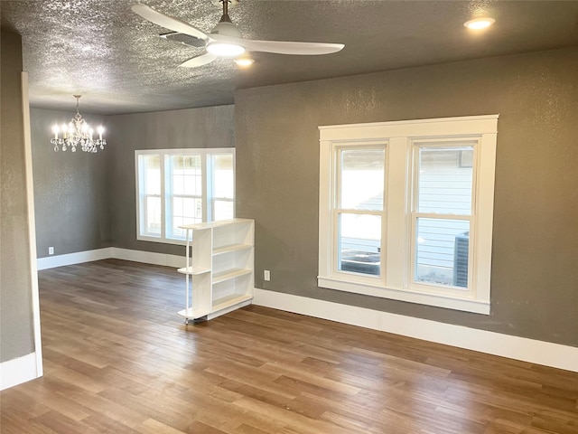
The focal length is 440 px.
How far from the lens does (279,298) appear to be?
17.1 feet

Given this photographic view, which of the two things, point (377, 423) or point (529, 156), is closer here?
point (377, 423)

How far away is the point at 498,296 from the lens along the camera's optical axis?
388 cm

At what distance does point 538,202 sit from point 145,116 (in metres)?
6.30

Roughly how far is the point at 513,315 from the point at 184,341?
118 inches

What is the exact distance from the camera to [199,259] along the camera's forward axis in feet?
15.8

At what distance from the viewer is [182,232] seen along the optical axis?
7.61 m

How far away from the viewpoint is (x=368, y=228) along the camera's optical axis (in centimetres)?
466

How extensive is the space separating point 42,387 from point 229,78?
3306 mm

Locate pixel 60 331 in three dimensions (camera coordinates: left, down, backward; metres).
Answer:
(2.32, 1.16, -4.48)

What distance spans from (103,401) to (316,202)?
281 centimetres

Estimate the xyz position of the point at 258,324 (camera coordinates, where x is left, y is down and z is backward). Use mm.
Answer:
(324, 1145, -4719)

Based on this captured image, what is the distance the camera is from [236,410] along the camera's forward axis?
2977 mm

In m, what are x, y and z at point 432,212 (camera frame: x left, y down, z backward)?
(-1.38, -0.05, -4.25)

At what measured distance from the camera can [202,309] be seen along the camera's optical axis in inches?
189

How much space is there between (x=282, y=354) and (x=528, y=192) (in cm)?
253

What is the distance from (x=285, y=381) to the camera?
342 centimetres

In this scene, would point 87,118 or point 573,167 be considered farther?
point 87,118

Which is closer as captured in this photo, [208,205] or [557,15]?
[557,15]

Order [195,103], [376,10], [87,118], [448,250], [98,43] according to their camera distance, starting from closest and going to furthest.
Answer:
[376,10], [98,43], [448,250], [195,103], [87,118]

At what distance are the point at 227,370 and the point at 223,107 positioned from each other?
14.4 ft

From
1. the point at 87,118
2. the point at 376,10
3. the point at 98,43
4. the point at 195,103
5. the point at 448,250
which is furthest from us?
the point at 87,118

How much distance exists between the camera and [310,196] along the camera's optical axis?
16.1ft
